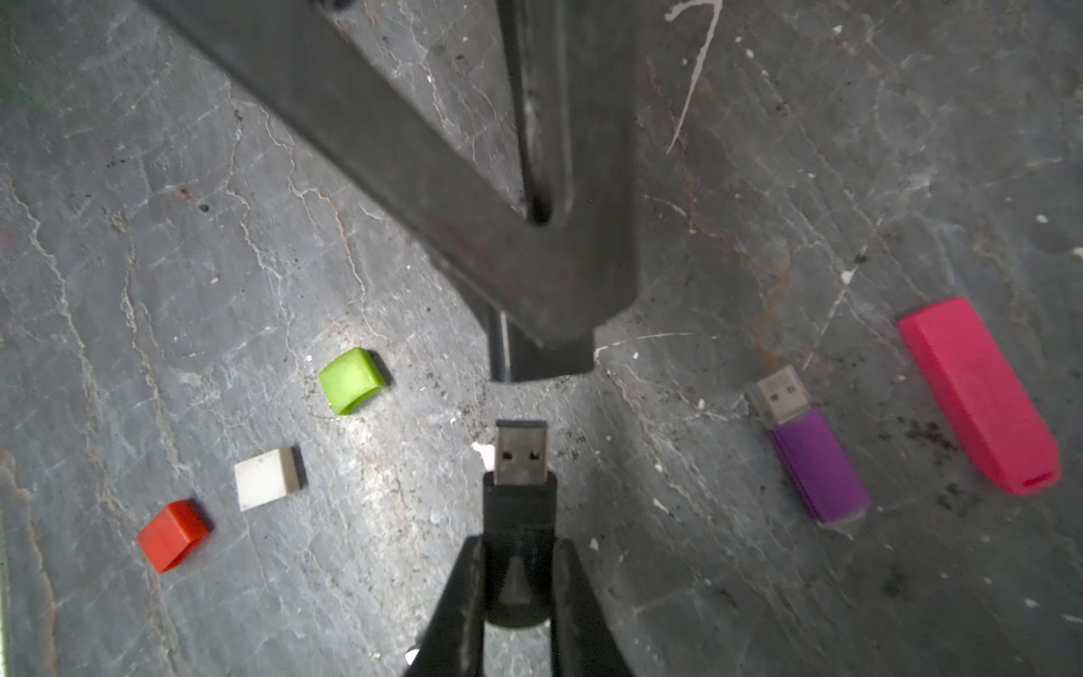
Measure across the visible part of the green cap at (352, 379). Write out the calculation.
Physical size ~ 1.8 cm
Endpoints: (337, 358), (368, 399)
Apparent size = sqrt((368 - 337)**2 + (399 - 358)**2) = 51 px
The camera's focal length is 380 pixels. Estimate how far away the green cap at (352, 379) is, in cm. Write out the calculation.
Distance from the camera = focal length * physical size / apparent size = 380 * 1.8 / 51 = 13.4 cm
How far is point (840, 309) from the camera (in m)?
0.136
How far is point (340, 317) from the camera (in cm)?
15.0
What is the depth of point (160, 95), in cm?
17.1
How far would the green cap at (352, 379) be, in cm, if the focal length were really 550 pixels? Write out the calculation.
Distance from the camera = focal length * physical size / apparent size = 550 * 1.8 / 51 = 19.4 cm
